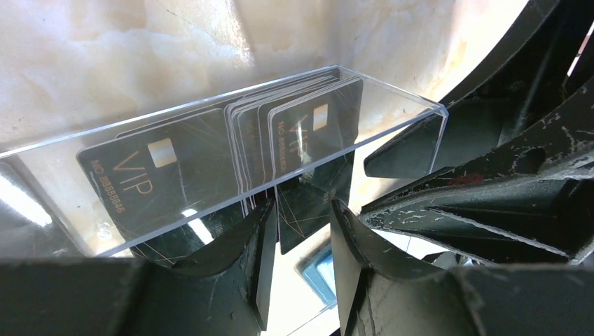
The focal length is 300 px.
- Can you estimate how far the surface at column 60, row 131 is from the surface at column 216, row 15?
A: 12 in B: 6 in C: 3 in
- C
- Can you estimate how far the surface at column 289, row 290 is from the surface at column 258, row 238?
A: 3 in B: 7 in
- B
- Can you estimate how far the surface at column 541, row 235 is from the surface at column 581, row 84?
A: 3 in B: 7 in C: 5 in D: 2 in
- D
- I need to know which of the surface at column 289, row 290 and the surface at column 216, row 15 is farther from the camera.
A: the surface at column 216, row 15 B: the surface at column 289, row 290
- B
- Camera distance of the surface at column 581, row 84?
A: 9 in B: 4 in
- B
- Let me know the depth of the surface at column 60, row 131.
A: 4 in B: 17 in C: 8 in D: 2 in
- A
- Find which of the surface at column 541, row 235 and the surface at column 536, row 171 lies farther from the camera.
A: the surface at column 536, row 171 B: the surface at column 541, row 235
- B
